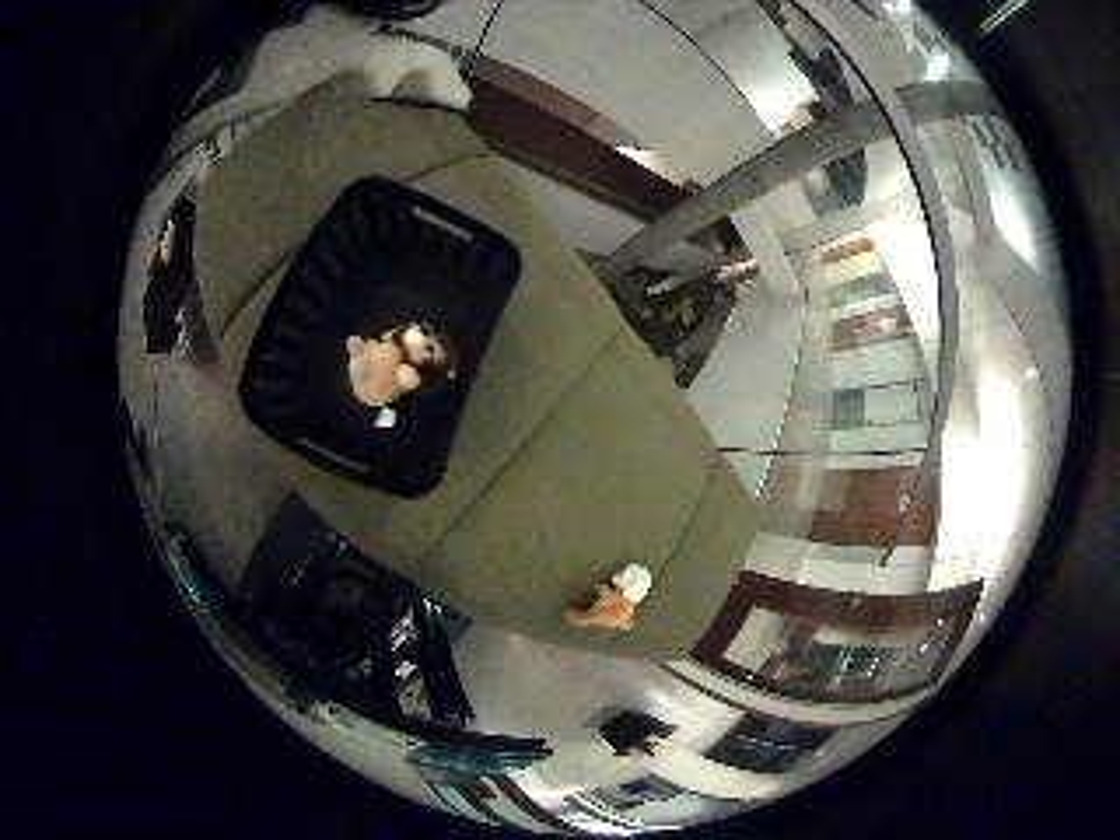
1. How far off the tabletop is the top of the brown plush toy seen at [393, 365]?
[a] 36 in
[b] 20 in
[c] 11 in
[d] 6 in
d
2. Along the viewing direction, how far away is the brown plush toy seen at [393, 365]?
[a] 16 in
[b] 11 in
b
